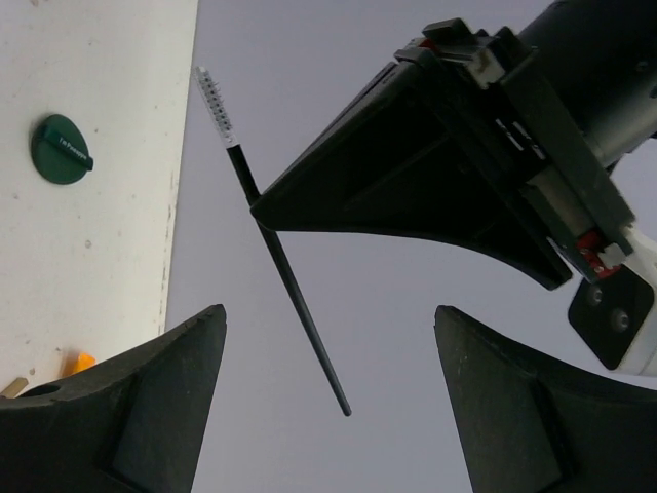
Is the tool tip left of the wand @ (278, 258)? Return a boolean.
False
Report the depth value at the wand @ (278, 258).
17.2 cm
